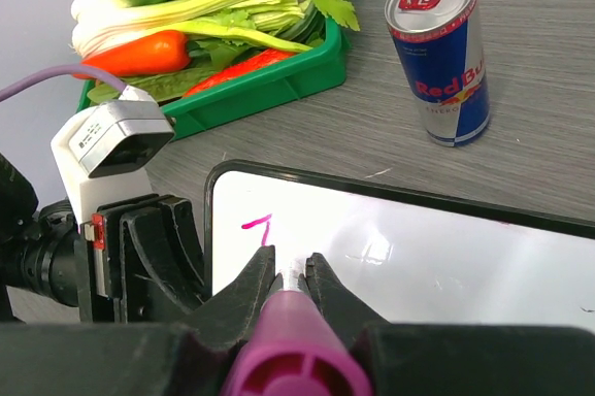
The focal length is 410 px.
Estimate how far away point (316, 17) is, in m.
0.386
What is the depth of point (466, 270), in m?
0.164
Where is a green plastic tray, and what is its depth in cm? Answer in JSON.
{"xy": [318, 70], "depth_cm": 38.1}
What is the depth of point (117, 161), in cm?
22.6
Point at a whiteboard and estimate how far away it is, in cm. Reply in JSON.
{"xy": [423, 264], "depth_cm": 17.2}
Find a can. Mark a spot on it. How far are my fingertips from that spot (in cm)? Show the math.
Where the fingertips would meet: at (290, 261), depth ≈ 14.9 cm
Can: at (432, 11), depth ≈ 22.5 cm
Forward = object depth − fingertip depth = 22.5 − 14.9 = 7.6 cm
Right of the fingertips ≈ 7.8 cm
Down from the fingertips ≈ -13.0 cm
Straight-line distance = √(forward² + right² + down²) = √(7.6² + 7.8² + (-13.0)²) = 17.0 cm
